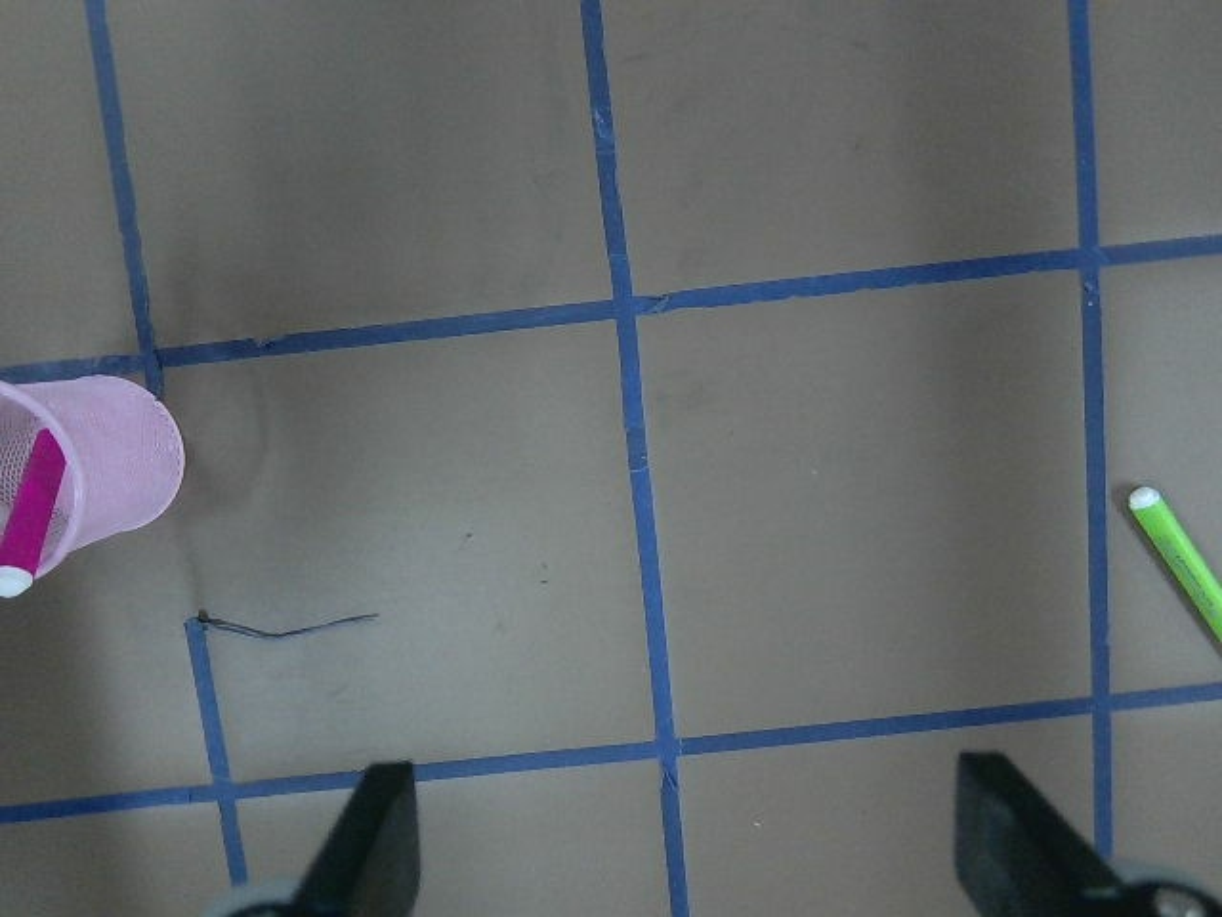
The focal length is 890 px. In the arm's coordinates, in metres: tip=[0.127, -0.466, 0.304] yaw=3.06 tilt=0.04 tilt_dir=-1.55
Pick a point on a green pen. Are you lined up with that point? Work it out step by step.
Green pen: pixel (1148, 505)
Going straight down, the gripper lands at: (642, 526)
Error right in the image ≈ 0.260 m
Error up in the image ≈ 0.007 m
Image right, in the arm's axes = (cos(yaw), sin(yaw)) = (cos(3.06), sin(3.06)) = (-0.997, 0.082)
Image up, in the arm's axes = (-sin(yaw), cos(yaw)) = (-0.082, -0.997)
Move = error right · image right + error up · image up = 0.260 · (-0.997, 0.082) + 0.007 · (-0.082, -0.997) = (-0.260, 0.014) m
Goal = tip + move = (0.127, -0.466) + (-0.260, 0.014) = (-0.133, -0.452) m
Length of the move = √((-0.260)² + 0.014²) = 0.260 m
Lined up (within 0.02 m)? 0.260 ≥ 0.02, so no
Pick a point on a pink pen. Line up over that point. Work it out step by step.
Pink pen: pixel (27, 524)
Going straight down, the gripper lands at: (642, 526)
Error right in the image ≈ -0.254 m
Error up in the image ≈ 0.021 m
Image right, in the arm's axes = (cos(yaw), sin(yaw)) = (cos(3.06), sin(3.06)) = (-0.997, 0.082)
Image up, in the arm's axes = (-sin(yaw), cos(yaw)) = (-0.082, -0.997)
Move = error right · image right + error up · image up = -0.254 · (-0.997, 0.082) + 0.021 · (-0.082, -0.997) = (0.252, -0.042) m
Goal = tip + move = (0.127, -0.466) + (0.252, -0.042) = (0.379, -0.508) m
Length of the move = √(0.252² + (-0.042)²) = 0.255 m
Lined up before the move (within 0.02 m)? 0.255 ≥ 0.02, so no
